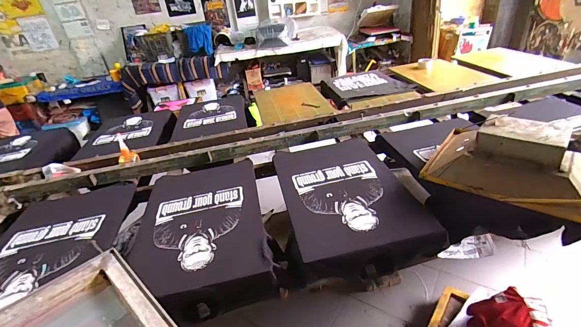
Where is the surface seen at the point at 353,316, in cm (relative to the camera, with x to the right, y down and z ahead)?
(32.2, 78.3, 157.1)

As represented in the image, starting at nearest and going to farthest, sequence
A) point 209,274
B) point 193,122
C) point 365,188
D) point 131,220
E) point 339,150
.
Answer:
point 209,274, point 365,188, point 339,150, point 131,220, point 193,122

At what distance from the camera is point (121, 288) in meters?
0.544

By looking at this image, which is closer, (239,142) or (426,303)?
(239,142)

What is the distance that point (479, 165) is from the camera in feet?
2.999

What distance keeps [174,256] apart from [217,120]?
1.017 metres

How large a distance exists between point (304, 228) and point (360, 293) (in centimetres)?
99.8

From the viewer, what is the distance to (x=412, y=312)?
5.103 feet

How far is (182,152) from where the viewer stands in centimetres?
136.4

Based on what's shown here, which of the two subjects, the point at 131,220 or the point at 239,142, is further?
the point at 131,220

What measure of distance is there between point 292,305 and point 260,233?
811 millimetres

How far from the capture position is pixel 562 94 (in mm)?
1407

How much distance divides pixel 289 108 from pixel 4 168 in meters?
1.575

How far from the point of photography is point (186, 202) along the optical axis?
1089 millimetres

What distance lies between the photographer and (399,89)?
1.704 m

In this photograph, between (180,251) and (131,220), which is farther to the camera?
(131,220)

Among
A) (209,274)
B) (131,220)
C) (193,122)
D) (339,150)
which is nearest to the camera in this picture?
(209,274)

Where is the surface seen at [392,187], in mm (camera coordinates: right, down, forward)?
(346, 82, 1038)

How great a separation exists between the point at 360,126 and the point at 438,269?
96.5 centimetres

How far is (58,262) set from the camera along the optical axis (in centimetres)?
91.9

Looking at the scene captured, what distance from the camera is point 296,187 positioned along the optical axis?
109.3 centimetres

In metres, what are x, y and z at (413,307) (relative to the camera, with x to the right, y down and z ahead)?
(0.630, 0.740, 1.572)

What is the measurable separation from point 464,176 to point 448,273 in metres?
0.978
